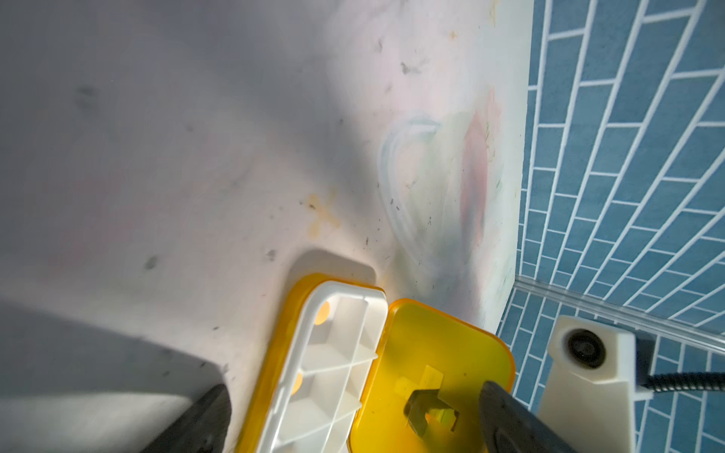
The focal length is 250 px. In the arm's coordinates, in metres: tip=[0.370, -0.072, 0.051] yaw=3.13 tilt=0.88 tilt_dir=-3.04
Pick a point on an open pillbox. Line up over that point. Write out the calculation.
Open pillbox: at (329, 368)
Spot straight below the gripper: (308, 351)
Gap right in the image ~ 0.008 m
Gap up in the image ~ -0.012 m
Image right, in the arm's axes = (cos(yaw), sin(yaw)) = (cos(3.13), sin(3.13)) = (-1.000, 0.012)
Image up, in the arm's axes = (-sin(yaw), cos(yaw)) = (-0.012, -1.000)
Move = gap right * image right + gap up * image up = 0.008 * (-1.000, 0.012) + (-0.012) * (-0.012, -1.000) = (-0.008, 0.012) m
Goal = tip + move = (0.370, -0.072) + (-0.008, 0.012) = (0.362, -0.060) m
Distance to move = sqrt((-0.008)**2 + 0.012**2) = 0.014 m
Lined up to begin with (within 0.02 m)? 0.014 < 0.02, so yes
